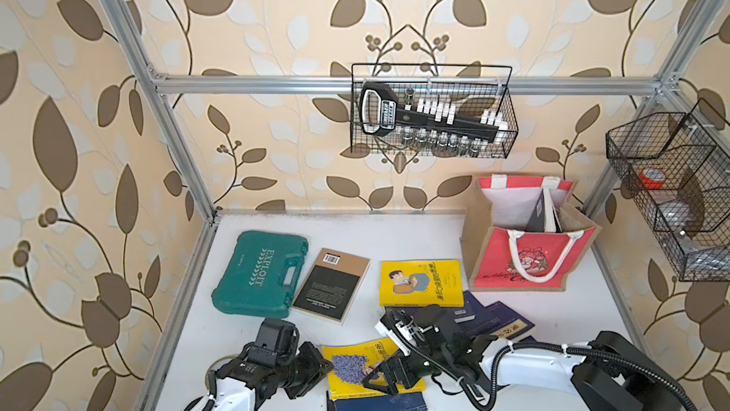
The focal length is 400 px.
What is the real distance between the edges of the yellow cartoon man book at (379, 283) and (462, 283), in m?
0.213
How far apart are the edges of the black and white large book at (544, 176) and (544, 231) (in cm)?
15.2
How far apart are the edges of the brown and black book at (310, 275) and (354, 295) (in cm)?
13.6
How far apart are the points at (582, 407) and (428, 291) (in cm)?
54.1
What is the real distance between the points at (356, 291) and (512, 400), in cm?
44.5
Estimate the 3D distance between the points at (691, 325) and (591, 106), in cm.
55.5
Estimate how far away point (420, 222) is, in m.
1.213
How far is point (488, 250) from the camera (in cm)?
92.5
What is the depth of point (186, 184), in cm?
114.6
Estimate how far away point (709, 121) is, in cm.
81.1
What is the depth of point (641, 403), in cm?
46.6
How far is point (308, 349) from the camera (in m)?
0.771
